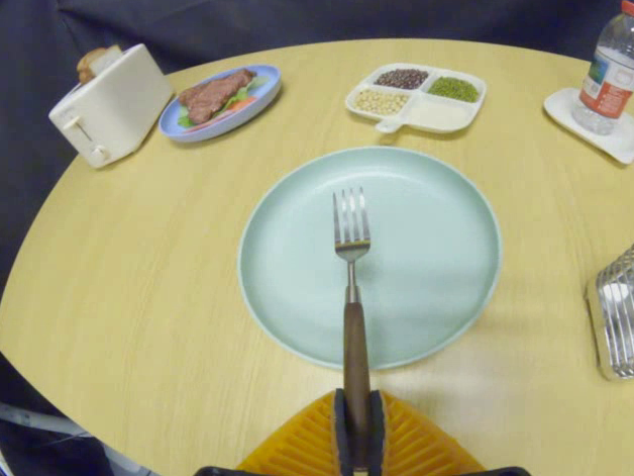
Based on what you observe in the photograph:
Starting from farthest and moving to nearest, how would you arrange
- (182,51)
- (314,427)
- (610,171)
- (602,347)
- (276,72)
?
(182,51)
(276,72)
(610,171)
(602,347)
(314,427)

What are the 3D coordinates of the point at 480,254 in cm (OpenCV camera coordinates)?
(12.4, 1.3, 22.8)

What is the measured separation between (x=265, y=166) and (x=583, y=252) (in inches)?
13.36

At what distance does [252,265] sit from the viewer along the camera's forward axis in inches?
10.31

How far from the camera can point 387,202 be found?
0.282 m

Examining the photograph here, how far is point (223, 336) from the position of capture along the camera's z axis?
24.6 centimetres

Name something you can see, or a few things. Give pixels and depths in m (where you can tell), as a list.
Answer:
- worktop (121, 286): 0.302 m
- plate (425, 267): 0.240 m
- fork (350, 286)

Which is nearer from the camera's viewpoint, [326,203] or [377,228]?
[377,228]

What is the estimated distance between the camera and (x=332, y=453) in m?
0.084

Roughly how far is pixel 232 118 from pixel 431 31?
1.716 ft

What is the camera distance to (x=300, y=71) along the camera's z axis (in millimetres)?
490

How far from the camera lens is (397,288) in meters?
0.237

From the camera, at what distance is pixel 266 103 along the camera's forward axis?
40.7cm

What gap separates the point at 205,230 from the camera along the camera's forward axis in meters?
0.319

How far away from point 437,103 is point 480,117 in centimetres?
5.6

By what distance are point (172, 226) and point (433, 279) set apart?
0.897ft

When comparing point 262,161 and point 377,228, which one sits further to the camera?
point 262,161

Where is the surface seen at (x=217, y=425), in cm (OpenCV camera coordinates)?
(-8.4, 16.0, 20.0)
